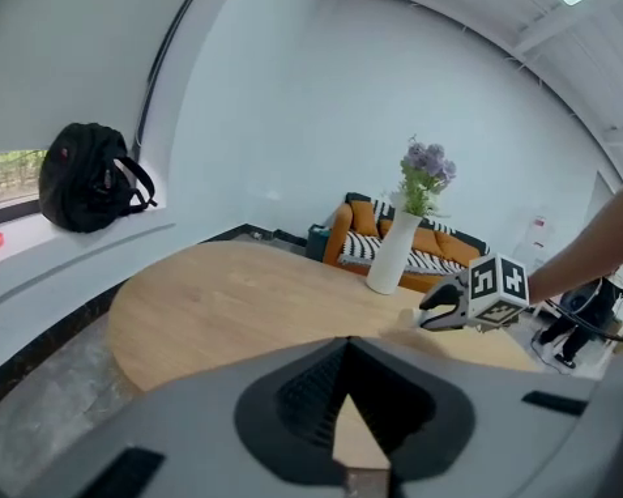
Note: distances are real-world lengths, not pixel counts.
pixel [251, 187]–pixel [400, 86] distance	1.59 m
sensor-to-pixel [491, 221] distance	1.50 m
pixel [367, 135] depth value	1.50 m
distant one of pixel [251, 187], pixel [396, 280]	Pixel [251, 187]
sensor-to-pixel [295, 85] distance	1.44 m
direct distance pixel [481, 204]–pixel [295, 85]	2.08 m
